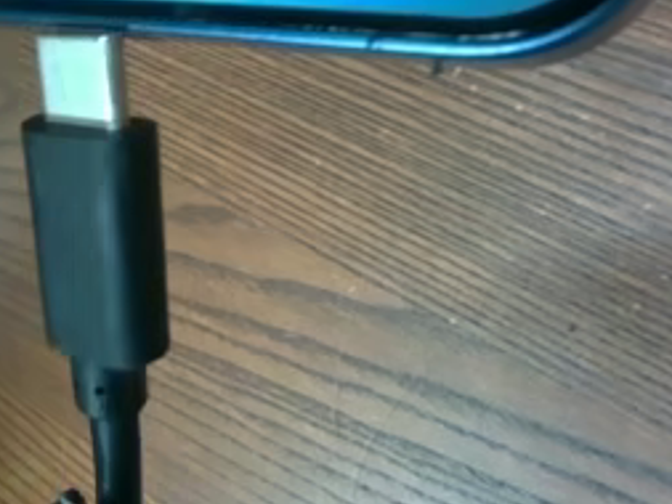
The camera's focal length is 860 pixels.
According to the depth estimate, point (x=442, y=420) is 277 mm from the camera.
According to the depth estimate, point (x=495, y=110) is 257 mm from the camera.
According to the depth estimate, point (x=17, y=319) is 350 mm from the camera.
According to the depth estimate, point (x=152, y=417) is 325 mm from the camera.
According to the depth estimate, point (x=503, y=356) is 266 mm from the camera.
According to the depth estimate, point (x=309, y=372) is 293 mm from the camera.
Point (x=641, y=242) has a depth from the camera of 247 mm.
